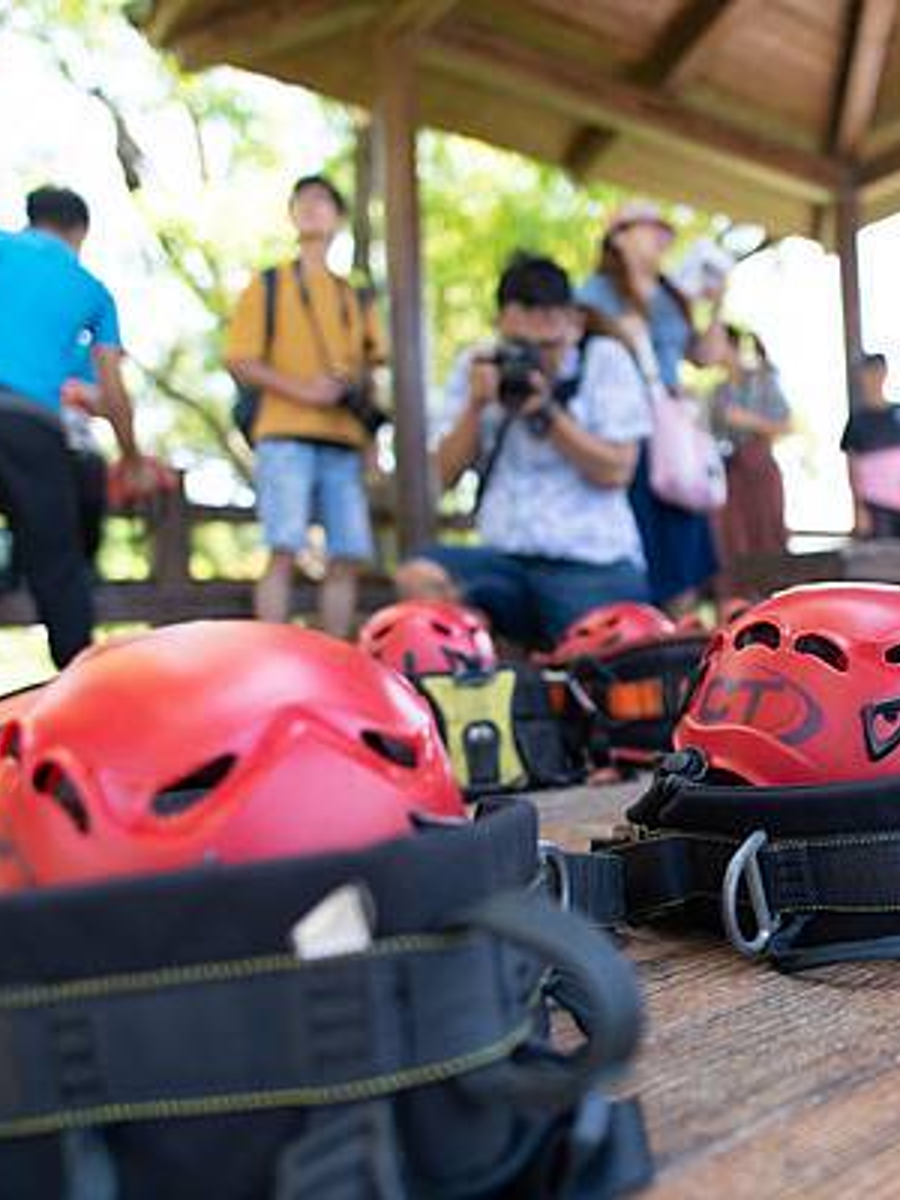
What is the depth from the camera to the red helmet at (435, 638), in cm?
317.0
